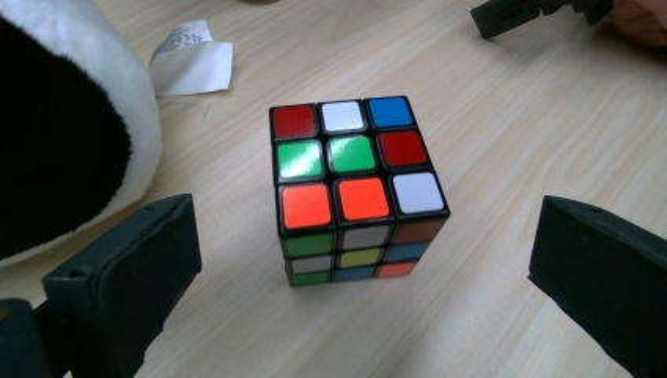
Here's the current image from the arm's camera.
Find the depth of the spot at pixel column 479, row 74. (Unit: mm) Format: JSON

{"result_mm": 235}

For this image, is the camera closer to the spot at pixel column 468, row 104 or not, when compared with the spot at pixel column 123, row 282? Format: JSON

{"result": false}

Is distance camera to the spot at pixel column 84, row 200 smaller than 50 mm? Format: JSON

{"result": false}

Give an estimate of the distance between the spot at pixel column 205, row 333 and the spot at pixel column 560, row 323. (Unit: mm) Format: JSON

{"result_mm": 153}

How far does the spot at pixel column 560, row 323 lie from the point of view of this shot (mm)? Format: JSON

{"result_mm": 148}

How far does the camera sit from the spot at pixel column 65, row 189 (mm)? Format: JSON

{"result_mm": 118}

